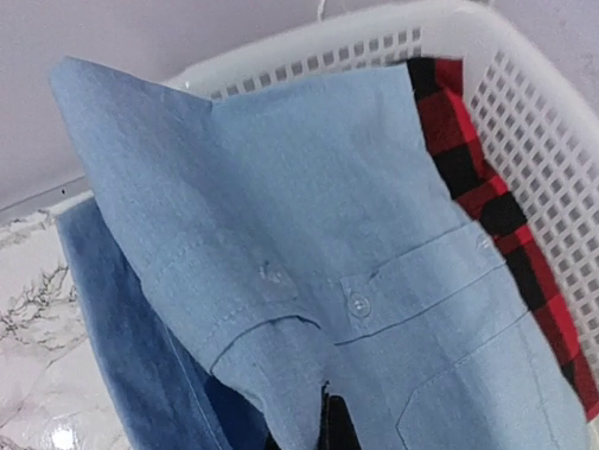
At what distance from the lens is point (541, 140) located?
0.21 meters

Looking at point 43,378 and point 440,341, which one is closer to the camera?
point 440,341

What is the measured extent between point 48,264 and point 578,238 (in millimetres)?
396

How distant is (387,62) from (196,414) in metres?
0.23

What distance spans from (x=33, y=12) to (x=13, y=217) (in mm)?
216

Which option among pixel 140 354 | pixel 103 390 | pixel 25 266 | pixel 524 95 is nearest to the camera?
pixel 140 354

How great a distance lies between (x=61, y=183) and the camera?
0.35 m

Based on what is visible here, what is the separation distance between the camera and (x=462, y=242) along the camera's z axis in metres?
0.22

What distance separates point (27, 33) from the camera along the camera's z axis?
214mm

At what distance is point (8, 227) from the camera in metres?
0.33

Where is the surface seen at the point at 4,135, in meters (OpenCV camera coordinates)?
(-0.252, -0.074, 0.280)

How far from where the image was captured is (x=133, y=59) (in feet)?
0.87

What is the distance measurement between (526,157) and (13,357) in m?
0.42

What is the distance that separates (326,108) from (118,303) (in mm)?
149

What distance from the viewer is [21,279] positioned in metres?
0.30

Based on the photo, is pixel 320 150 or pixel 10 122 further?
pixel 10 122

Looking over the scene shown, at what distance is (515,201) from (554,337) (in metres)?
0.09

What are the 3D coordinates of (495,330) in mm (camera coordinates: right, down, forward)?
(104, 57, 196)

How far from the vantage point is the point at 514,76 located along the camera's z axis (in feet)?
0.72

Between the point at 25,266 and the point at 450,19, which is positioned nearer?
the point at 450,19

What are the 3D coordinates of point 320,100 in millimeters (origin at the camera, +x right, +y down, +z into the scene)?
(12, -70, 222)

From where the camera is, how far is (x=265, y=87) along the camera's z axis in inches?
9.40

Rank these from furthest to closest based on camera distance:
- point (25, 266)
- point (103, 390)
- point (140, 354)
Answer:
point (25, 266) → point (103, 390) → point (140, 354)
